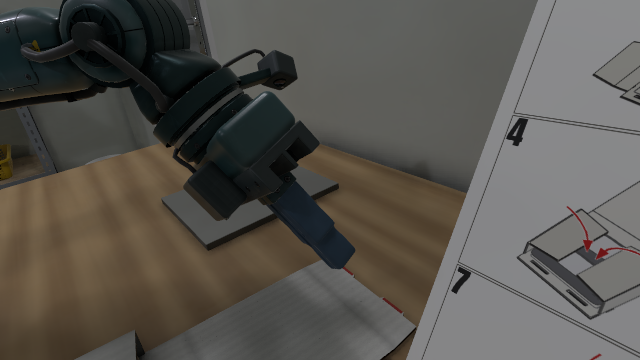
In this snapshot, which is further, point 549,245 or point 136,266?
point 136,266

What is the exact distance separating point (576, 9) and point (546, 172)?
0.084 metres

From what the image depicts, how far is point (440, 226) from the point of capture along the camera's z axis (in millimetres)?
395

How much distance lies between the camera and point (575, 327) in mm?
166

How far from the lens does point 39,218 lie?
0.515 metres

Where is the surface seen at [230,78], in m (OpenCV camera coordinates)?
(-0.059, -0.067, 0.242)

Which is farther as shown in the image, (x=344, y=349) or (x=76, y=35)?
(x=344, y=349)

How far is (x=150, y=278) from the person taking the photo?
36.8 cm

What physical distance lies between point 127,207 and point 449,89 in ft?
1.494

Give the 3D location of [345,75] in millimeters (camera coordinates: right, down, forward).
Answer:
(40, -163, 575)

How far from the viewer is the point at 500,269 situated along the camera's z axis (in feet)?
0.634

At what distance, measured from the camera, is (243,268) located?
14.43 inches

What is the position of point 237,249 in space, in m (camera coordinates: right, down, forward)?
(-0.089, 0.075, 0.397)

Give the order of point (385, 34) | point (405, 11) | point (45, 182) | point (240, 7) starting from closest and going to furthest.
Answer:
1. point (405, 11)
2. point (385, 34)
3. point (45, 182)
4. point (240, 7)

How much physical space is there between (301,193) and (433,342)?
0.128 metres

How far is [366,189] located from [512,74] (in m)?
0.297

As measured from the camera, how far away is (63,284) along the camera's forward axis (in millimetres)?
374

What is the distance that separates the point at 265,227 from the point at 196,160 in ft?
0.642

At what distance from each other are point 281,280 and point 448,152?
0.273 metres

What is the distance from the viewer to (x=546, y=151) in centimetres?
18.6

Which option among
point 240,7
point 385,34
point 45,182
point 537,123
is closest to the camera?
point 537,123

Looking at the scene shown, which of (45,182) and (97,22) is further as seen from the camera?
(45,182)

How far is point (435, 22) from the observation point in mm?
424
